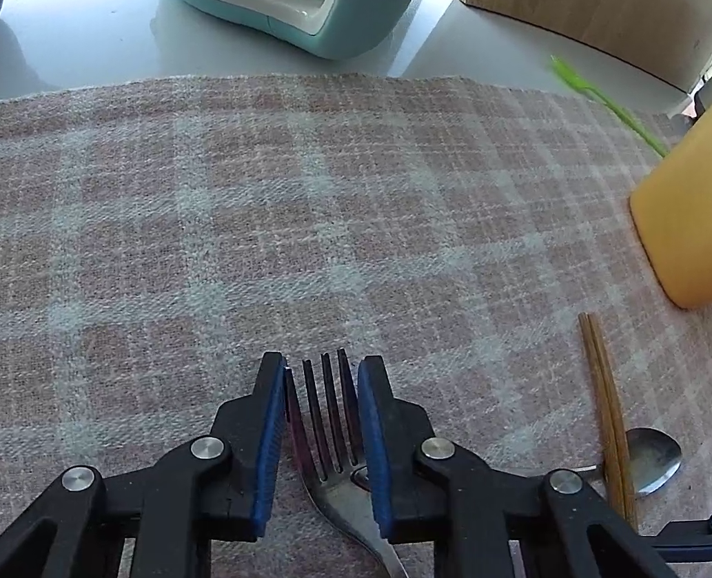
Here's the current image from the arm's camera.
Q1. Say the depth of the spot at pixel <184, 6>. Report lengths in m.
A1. 0.191 m

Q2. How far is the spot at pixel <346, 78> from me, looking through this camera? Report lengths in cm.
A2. 19.6 cm

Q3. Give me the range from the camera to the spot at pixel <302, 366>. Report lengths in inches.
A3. 5.1 in

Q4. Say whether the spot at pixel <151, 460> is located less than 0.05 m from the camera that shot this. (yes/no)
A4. No

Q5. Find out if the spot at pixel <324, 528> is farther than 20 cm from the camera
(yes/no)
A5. No

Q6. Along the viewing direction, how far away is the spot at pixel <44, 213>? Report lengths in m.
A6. 0.120 m

